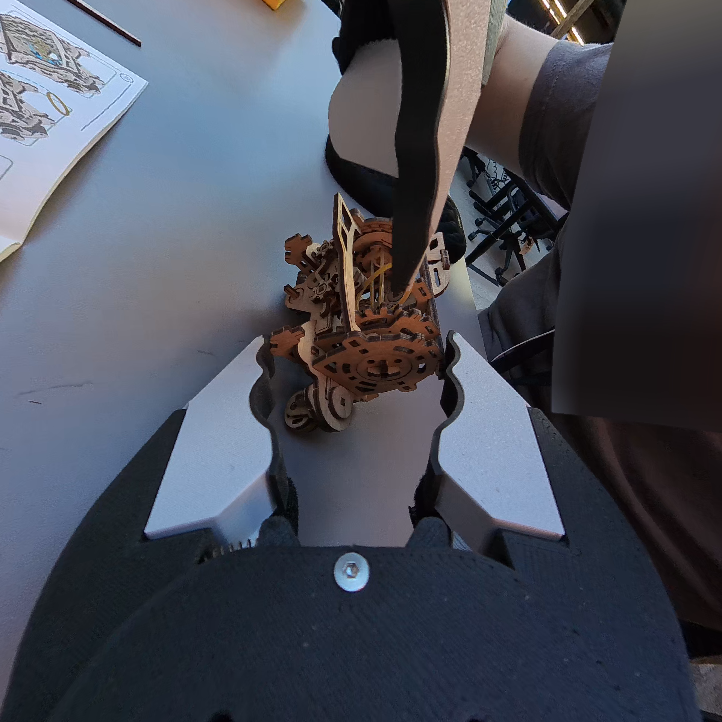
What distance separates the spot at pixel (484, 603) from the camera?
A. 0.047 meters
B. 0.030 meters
A
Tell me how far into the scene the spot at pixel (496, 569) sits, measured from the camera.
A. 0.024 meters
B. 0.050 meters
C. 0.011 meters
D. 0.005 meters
B
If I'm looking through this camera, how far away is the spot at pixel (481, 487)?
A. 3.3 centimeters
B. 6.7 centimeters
B
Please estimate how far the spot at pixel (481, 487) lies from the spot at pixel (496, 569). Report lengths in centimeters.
1.9 centimeters.
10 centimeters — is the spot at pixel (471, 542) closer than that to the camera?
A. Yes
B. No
A
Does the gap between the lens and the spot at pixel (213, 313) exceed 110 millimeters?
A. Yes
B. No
A
